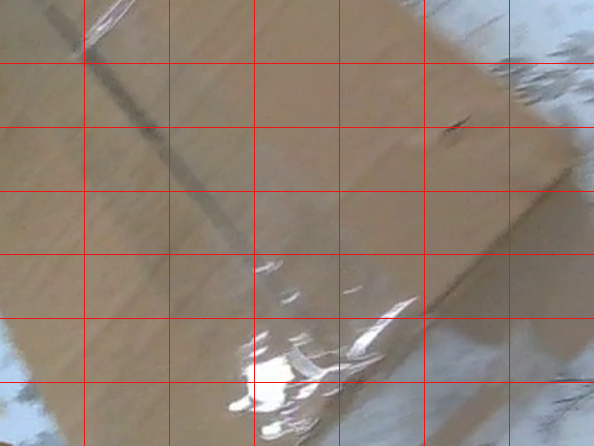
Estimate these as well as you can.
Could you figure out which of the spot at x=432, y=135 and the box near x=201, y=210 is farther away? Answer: the box near x=201, y=210
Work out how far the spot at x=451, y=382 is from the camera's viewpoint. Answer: 18.1 centimeters
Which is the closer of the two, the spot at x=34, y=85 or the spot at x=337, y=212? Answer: the spot at x=337, y=212
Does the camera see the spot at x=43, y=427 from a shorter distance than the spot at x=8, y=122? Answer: no
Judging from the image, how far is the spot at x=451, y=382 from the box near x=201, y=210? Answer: 7.8 centimeters
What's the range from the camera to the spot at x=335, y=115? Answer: 16.4 centimeters
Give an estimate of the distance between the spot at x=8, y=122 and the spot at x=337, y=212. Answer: 12.0 centimeters
